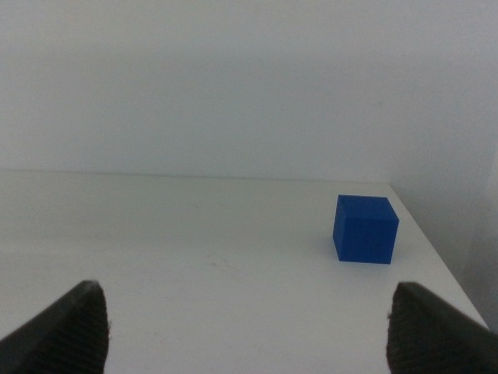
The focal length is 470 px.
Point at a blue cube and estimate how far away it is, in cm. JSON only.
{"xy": [365, 217], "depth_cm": 46.3}
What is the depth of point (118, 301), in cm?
41.2
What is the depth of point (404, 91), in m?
0.64
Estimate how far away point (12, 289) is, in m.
0.42
